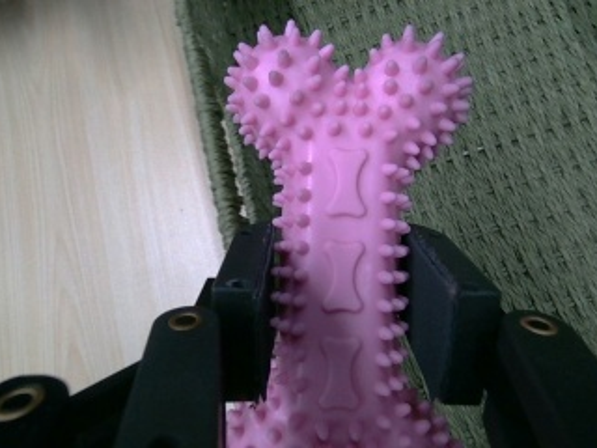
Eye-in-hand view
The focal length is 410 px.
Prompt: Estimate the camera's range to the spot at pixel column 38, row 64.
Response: 35.9 centimeters.

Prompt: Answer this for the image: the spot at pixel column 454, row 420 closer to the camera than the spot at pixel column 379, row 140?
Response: No.

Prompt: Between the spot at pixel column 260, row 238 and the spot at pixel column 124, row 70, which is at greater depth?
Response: The spot at pixel column 124, row 70.

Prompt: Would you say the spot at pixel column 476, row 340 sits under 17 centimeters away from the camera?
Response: Yes.

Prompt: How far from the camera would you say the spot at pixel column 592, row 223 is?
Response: 23.4 centimeters.

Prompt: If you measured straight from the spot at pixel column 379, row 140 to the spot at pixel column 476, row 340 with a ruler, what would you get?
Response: 4.0 centimeters.

